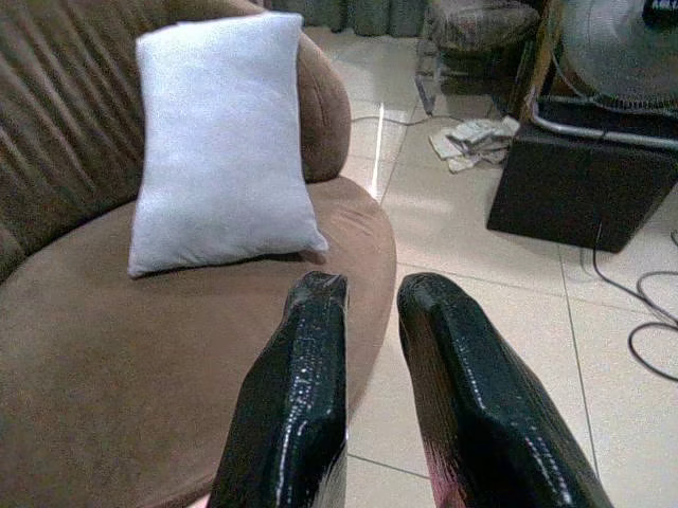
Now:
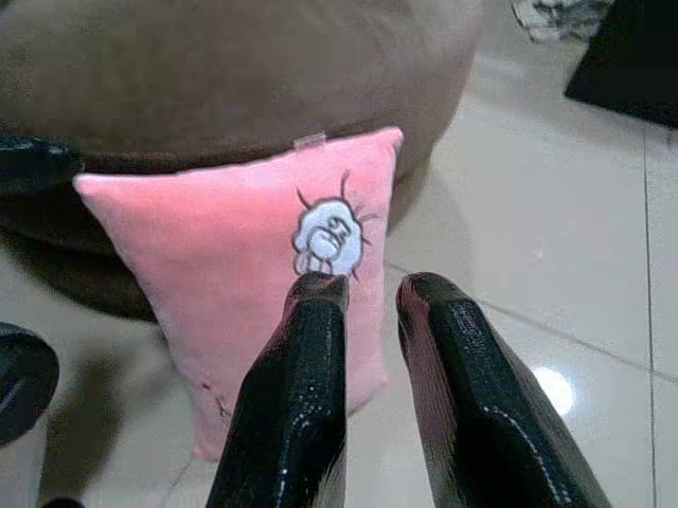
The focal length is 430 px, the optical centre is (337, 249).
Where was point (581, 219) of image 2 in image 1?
hidden
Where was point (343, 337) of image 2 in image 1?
on the gripper
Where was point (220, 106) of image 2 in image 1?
[181, 458]
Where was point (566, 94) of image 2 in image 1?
[487, 226]
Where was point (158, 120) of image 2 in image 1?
[128, 488]
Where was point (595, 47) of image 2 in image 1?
[503, 193]
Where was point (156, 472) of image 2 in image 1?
out of view
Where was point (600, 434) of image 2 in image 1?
out of view
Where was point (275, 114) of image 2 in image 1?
hidden
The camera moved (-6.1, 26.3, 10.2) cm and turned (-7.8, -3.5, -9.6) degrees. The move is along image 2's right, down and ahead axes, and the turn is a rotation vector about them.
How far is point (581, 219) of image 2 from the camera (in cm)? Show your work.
Match in image 1: hidden, so can't triangulate
Depth by eye ≈ 86.9 cm
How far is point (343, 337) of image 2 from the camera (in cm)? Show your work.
Match in image 1: it moves with the camera, so can't triangulate
Depth by eye ≈ 7.5 cm
